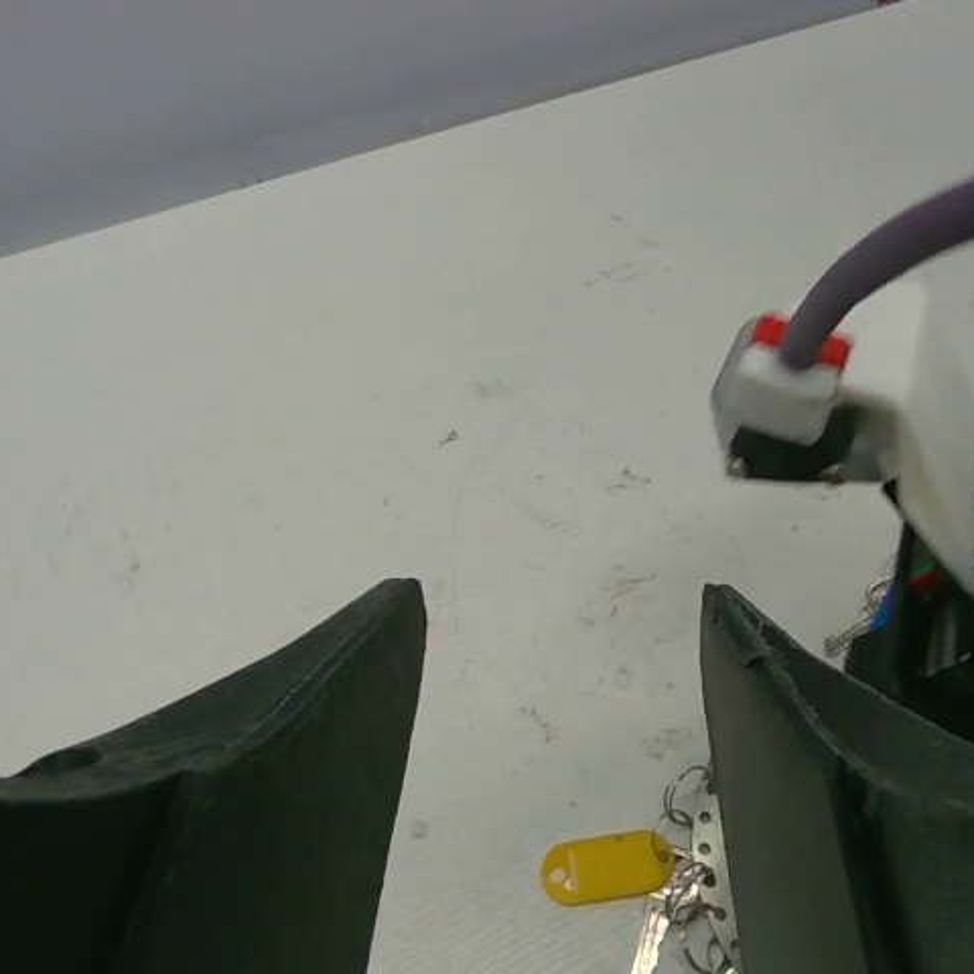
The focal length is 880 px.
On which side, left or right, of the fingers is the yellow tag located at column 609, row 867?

Right.

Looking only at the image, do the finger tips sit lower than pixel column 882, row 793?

No.

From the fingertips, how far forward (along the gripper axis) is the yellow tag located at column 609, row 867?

0.7 inches.

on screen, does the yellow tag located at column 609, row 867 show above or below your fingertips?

Below.

